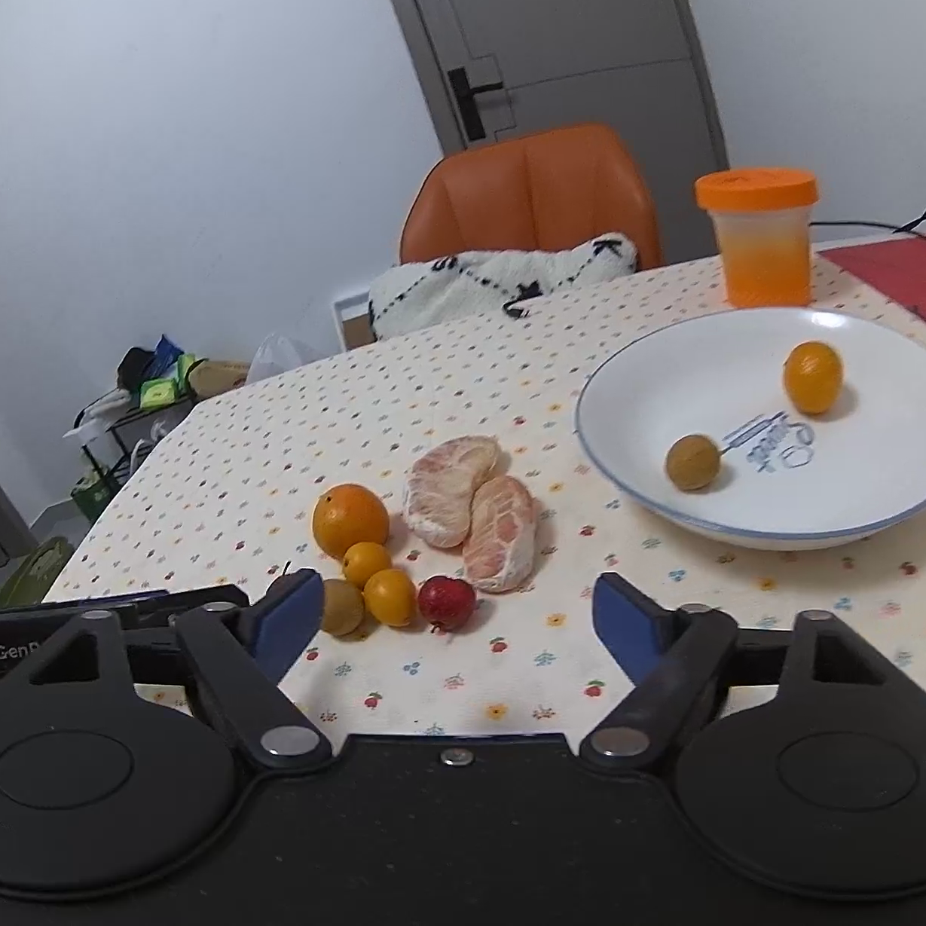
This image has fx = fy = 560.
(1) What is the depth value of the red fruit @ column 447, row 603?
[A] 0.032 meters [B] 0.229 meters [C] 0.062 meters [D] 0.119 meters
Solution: [B] 0.229 meters
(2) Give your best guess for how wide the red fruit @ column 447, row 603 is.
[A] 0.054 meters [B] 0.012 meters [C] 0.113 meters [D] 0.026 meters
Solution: [D] 0.026 meters
